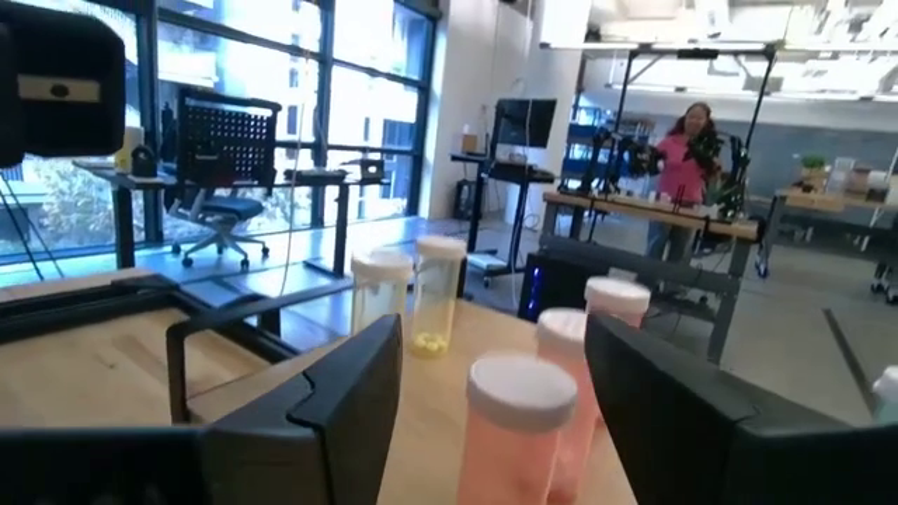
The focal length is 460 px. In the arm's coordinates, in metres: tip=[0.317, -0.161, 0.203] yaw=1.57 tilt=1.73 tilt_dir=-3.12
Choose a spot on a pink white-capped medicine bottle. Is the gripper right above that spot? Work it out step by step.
Pink white-capped medicine bottle: at (522, 390)
Going straight down, the gripper lands at: (496, 370)
Gap right in the image: about 0.006 m
Gap up in the image: about -0.007 m
Image right, in the arm's axes = (cos(yaw), sin(yaw)) = (cos(1.57), sin(1.57)) = (0.001, 1.000)
Image up, in the arm's axes = (-sin(yaw), cos(yaw)) = (-1.000, 0.001)
Move = gap right * image right + gap up * image up = 0.006 * (0.001, 1.000) + (-0.007) * (-1.000, 0.001) = (0.007, 0.006) m
Target = tip + move = (0.317, -0.161) + (0.007, 0.006) = (0.324, -0.155) m
Distance to move = sqrt(0.007^2 + 0.006^2) = 0.009 m
Lined up (within 0.02 m)? 0.009 < 0.02, so yes
